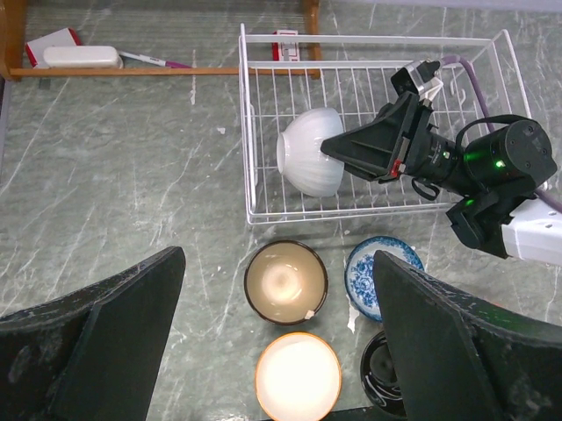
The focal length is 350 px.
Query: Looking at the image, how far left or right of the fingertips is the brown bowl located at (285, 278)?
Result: 0.2 inches to the right
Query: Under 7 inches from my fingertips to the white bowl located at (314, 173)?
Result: no
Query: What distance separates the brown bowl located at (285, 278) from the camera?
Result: 19.9 inches
